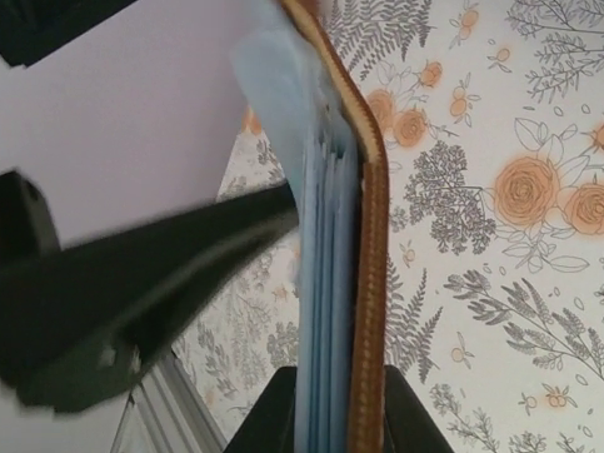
distance between the spot at x=270, y=443 and the card holder @ x=352, y=273	2.3cm
the card holder @ x=352, y=273 depth	6.7cm
the spot at x=569, y=444–the spot at x=373, y=323 distance	24.9cm
the spot at x=164, y=93 distance from lens	56.7cm
sensor-to-spot at x=281, y=284 distance	47.5cm
